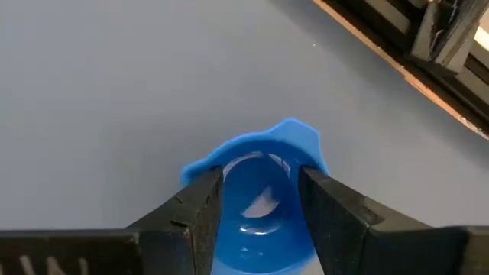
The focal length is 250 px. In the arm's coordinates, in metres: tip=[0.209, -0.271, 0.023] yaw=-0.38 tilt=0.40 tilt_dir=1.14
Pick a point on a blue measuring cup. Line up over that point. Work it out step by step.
Blue measuring cup: at (263, 200)
Going straight down, the gripper lands at: (266, 180)
Gap right in the picture ≈ -0.001 m
Gap up in the picture ≈ -0.010 m
Picture right, in the arm's axes = (cos(yaw), sin(yaw)) = (cos(-0.38), sin(-0.38)) = (0.929, -0.371)
Picture up, in the arm's axes = (-sin(yaw), cos(yaw)) = (0.371, 0.929)
Move = gap right × picture right + gap up × picture up = -0.001 × (0.929, -0.371) + (-0.010) × (0.371, 0.929) = (-0.005, -0.009) m
New position = tip + move = (0.209, -0.271) + (-0.005, -0.009) = (0.204, -0.280) m
Distance to move = √((-0.005)² + (-0.009)²) = 0.010 m
Lined up already (within 0.02 m)? 0.010 < 0.02, so yes
